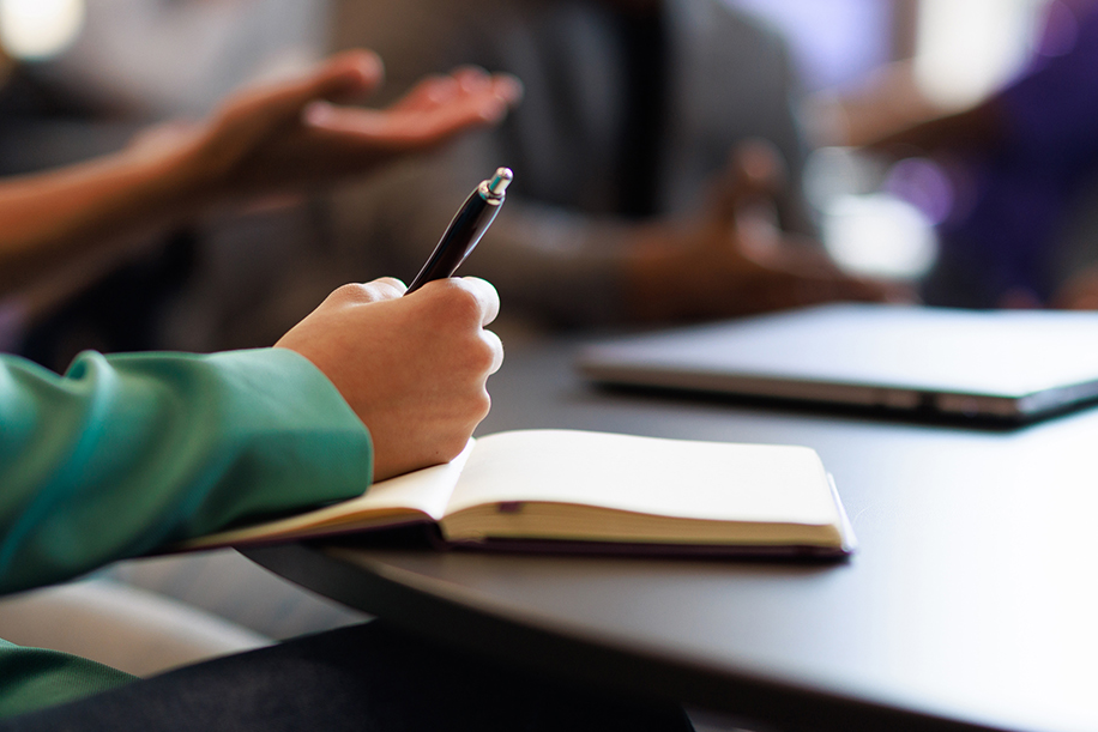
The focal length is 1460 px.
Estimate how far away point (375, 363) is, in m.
0.56
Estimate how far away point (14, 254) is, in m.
0.96
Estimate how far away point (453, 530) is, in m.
0.51
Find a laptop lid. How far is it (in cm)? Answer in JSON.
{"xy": [918, 357], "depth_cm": 83.1}
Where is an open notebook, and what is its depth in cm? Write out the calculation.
Location: (595, 502)
Edges: (181, 546), (834, 495)
Span in pixels = √((834 − 181)² + (546 − 495)²) = 655 px
Actual span ≈ 23.1 cm
Depth = focal length × actual span / span in pixels = 1460 × 23.1 / 655 = 51.5 cm
